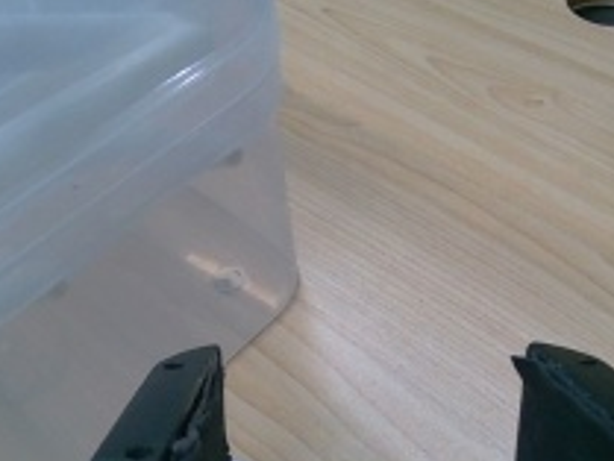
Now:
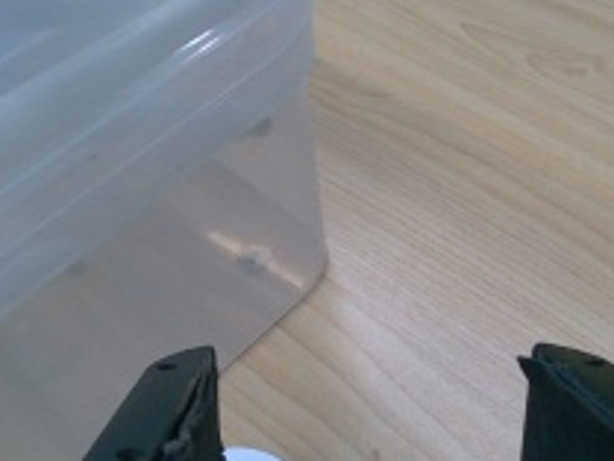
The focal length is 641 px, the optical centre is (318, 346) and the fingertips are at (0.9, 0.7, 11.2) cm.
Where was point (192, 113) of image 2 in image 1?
[169, 144]
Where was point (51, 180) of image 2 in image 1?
[36, 207]
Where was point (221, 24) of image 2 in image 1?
[196, 64]
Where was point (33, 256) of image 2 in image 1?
[18, 279]
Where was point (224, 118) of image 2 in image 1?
[200, 149]
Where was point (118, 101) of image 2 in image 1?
[101, 134]
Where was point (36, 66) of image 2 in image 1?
[24, 102]
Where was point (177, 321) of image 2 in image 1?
[154, 340]
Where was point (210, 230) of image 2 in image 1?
[187, 253]
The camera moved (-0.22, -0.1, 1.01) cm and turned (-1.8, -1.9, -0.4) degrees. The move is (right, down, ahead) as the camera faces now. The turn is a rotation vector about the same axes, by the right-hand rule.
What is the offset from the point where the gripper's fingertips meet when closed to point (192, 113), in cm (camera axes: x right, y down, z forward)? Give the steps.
Match in image 1: (169, 144)
Lens distortion: small, but the point shifts too little to triangulate reliably
Depth by eye ≈ 14.4 cm
Right of the camera = (x − centre x) × depth ÷ focal length = (192 − 318) × 14.4 ÷ 641 = -2.8 cm
Down from the camera = (y − centre y) × depth ÷ focal length = (113 − 346) × 14.4 ÷ 641 = -5.2 cm
From the fingertips = (right, down, depth) − fingertips = (-2.8, -5.2, 14.4) − (0.9, 0.7, 11.2) = (-3.7, -5.9, 3.2) cm
Would the fingertips close on that exact spot? no
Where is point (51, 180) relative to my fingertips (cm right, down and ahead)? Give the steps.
Match in image 1: (36, 207)
Lens distortion: small
Without the rotation = (36, 207) rotated by (1.8, 1.9, 0.4) degrees = (60, 186)
Disparity in x = 60 − 51 = 9 px, too small to triangulate
Depth by eye ≈ 13.0 cm
Right of the camera = (x − centre x) × depth ÷ focal length = (51 − 318) × 13.0 ÷ 641 = -5.4 cm
Down from the camera = (y − centre y) × depth ÷ focal length = (180 − 346) × 13.0 ÷ 641 = -3.4 cm
From the fingertips = (right, down, depth) − fingertips = (-5.4, -3.4, 13.0) − (0.9, 0.7, 11.2) = (-6.3, -4.1, 1.8) cm
Would the fingertips close on that exact spot? no
